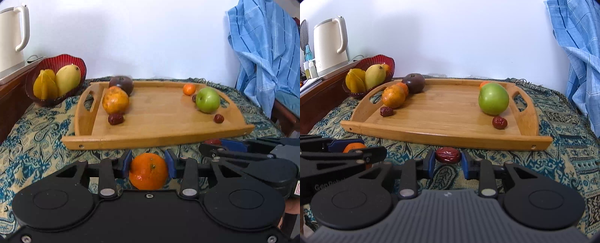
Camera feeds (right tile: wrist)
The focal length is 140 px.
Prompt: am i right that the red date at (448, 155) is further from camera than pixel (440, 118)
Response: Nope.

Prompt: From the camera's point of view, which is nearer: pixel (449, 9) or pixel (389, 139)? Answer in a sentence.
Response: From the camera's viewpoint, the closer of pixel (449, 9) and pixel (389, 139) is pixel (389, 139).

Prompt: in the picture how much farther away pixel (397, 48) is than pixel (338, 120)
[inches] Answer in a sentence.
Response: The difference in camera distance, pixel (397, 48) minus pixel (338, 120), is 11.5 in.

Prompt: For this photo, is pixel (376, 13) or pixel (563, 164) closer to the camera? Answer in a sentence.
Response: When pixel (376, 13) and pixel (563, 164) are compared by distance to the camera, the closer is pixel (563, 164).

